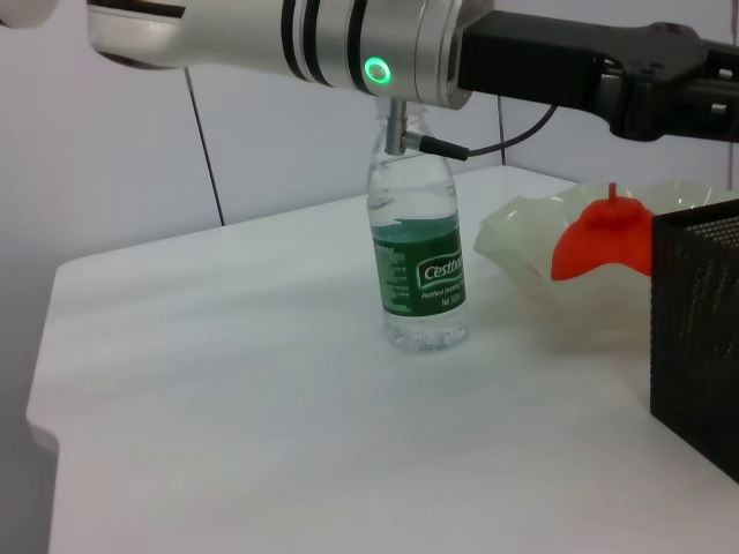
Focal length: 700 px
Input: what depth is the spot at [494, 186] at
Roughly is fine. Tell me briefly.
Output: The spot at [494, 186] lies at roughly 88 cm from the camera.
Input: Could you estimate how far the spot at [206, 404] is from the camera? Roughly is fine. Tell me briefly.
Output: The z-distance from the camera to the spot at [206, 404] is 45 cm.
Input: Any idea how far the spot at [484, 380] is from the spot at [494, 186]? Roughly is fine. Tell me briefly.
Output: distance from the spot at [484, 380] to the spot at [494, 186] is roughly 49 cm
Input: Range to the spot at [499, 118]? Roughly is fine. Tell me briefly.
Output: Looking through the camera, the spot at [499, 118] is about 97 cm away.
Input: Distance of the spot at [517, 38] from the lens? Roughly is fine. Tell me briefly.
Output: The spot at [517, 38] sits 33 cm from the camera.
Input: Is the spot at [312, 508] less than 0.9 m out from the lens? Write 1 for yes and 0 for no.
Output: 1
